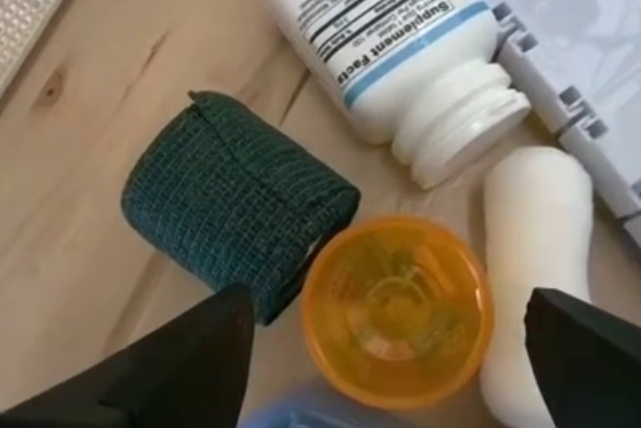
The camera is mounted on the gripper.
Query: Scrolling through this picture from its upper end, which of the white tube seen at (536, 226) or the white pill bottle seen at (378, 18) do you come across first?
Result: the white pill bottle
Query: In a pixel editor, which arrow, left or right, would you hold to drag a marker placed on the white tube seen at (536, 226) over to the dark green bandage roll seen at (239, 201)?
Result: left
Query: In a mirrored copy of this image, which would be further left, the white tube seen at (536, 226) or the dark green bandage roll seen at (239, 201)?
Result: the white tube
